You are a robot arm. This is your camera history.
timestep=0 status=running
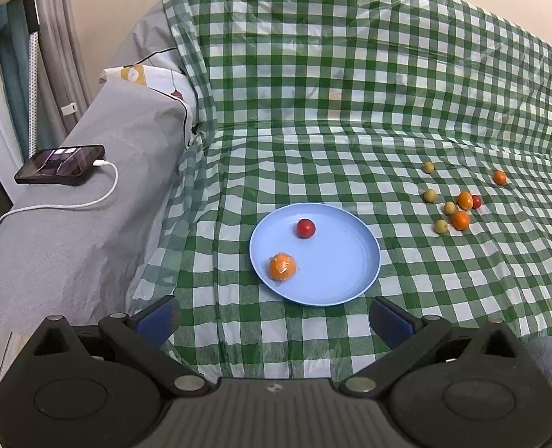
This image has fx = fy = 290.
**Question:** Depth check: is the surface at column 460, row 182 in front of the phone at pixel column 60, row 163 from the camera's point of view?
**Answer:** no

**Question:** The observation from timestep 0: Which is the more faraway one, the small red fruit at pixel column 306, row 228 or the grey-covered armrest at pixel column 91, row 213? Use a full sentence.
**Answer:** Between the grey-covered armrest at pixel column 91, row 213 and the small red fruit at pixel column 306, row 228, the one that lies farther from the camera is the small red fruit.

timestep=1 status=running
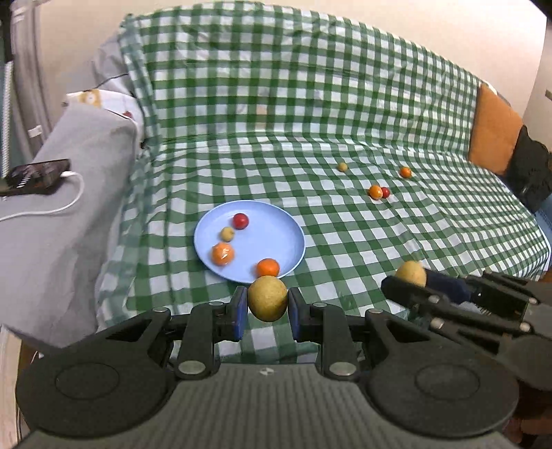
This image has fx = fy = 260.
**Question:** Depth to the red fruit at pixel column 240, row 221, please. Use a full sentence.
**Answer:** In this image, the depth of the red fruit at pixel column 240, row 221 is roughly 47.9 centimeters.

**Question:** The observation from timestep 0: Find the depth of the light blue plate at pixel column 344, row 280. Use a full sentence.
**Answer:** The depth of the light blue plate at pixel column 344, row 280 is 40.8 centimeters.

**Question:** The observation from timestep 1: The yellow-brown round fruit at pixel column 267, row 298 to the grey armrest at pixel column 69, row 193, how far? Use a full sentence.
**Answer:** As the crow flies, the yellow-brown round fruit at pixel column 267, row 298 to the grey armrest at pixel column 69, row 193 is 34.8 centimeters.

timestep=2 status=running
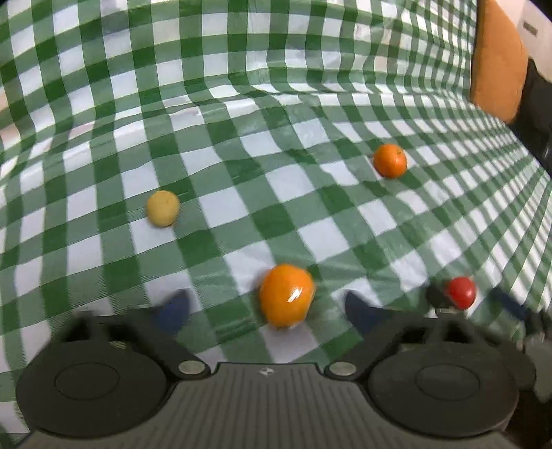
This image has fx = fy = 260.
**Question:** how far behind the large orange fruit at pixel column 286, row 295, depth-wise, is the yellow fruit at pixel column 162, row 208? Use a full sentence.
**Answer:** How much farther the yellow fruit at pixel column 162, row 208 is than the large orange fruit at pixel column 286, row 295 from the camera: 2.8 centimeters.

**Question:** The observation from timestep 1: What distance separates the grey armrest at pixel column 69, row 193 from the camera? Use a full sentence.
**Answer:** Seen from the camera, the grey armrest at pixel column 69, row 193 lies at a depth of 29.2 centimeters.

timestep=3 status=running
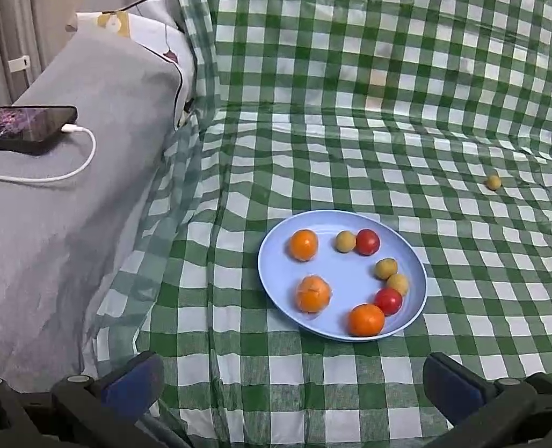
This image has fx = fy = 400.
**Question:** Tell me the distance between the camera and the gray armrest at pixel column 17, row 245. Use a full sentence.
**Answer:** Looking through the camera, the gray armrest at pixel column 17, row 245 is about 27.4 centimeters away.

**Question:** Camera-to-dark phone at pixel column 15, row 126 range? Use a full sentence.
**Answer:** The depth of the dark phone at pixel column 15, row 126 is 34.1 centimeters.

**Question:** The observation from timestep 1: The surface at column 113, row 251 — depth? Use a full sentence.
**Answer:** From the lens, the surface at column 113, row 251 is about 37.5 centimeters away.

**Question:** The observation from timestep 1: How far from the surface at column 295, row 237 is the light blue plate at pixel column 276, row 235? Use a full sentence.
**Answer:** A straight line from the light blue plate at pixel column 276, row 235 to the surface at column 295, row 237 would be 3.6 centimeters long.

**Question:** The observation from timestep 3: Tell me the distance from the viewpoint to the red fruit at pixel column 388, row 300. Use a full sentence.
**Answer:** Along the camera's viewing axis, the red fruit at pixel column 388, row 300 is 41.2 centimeters out.

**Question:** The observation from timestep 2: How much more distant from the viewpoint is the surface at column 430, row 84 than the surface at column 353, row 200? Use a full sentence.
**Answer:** The offset in depth of the surface at column 430, row 84 relative to the surface at column 353, row 200 is 21.9 centimeters.

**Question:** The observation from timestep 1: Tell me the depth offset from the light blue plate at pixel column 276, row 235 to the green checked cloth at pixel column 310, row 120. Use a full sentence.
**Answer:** From the viewpoint, the green checked cloth at pixel column 310, row 120 is farther than the light blue plate at pixel column 276, row 235 by approximately 28.5 centimeters.

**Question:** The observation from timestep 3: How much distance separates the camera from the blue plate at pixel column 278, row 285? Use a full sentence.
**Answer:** The z-distance from the camera to the blue plate at pixel column 278, row 285 is 43.4 centimeters.

